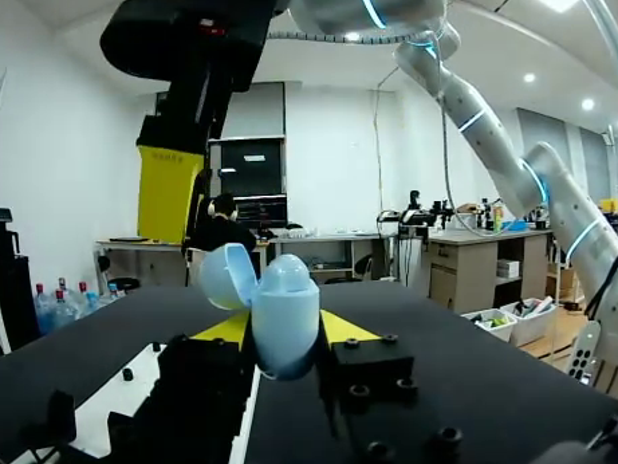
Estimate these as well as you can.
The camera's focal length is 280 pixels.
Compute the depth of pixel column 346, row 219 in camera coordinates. Somewhere near 117.1 in.
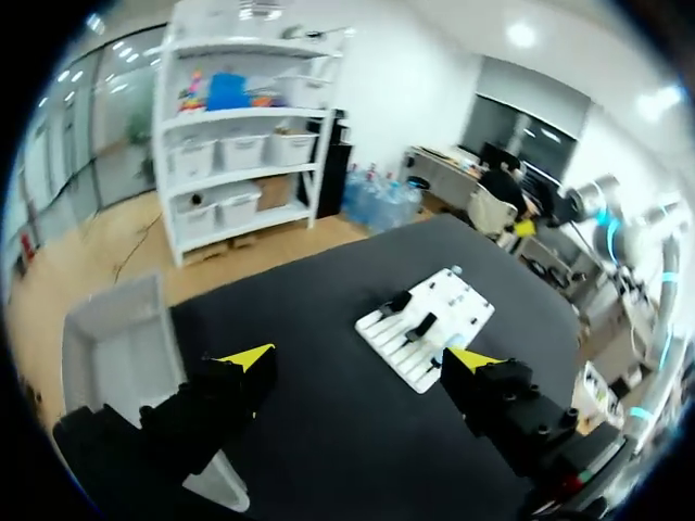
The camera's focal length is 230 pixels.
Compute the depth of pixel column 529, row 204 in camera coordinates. Somewhere near 69.4 in.
